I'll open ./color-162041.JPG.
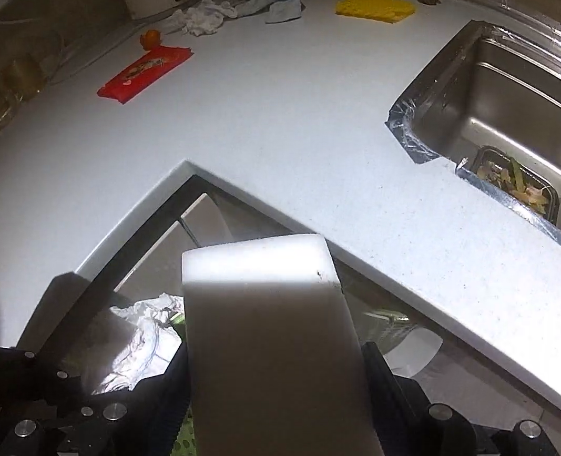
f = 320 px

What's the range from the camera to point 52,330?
0.199 m
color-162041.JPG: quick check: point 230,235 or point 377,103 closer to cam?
point 377,103
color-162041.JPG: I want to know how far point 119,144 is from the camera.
0.279 m
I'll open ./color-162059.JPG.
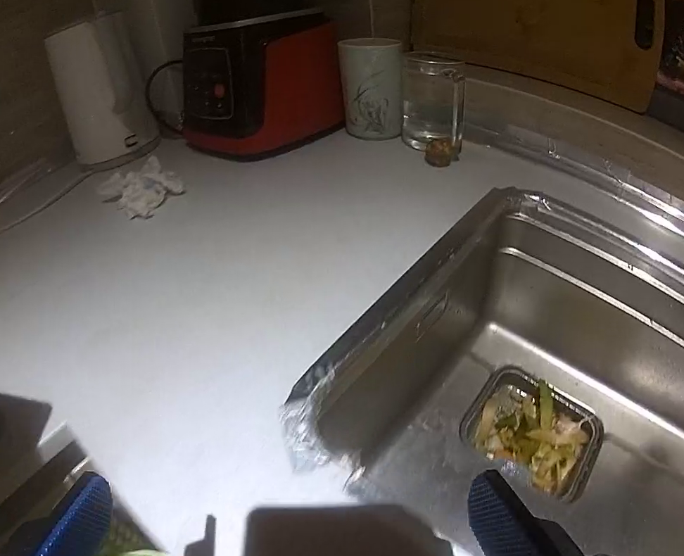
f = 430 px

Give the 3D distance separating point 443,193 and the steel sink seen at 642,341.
0.294 m
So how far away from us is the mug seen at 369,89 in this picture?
0.537 m
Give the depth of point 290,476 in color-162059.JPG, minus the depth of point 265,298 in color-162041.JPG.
0.108 m
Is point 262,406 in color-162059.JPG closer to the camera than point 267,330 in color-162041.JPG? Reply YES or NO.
NO
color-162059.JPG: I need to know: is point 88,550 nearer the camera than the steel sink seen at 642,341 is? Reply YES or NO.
YES
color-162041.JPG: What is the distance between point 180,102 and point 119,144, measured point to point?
0.073 m
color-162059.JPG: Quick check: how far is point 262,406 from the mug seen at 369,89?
0.440 m
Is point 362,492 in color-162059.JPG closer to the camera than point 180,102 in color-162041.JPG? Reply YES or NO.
YES
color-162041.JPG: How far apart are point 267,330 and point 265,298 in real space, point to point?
0.012 m
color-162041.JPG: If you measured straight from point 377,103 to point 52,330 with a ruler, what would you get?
0.321 m
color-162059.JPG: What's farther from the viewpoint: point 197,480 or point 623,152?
point 623,152
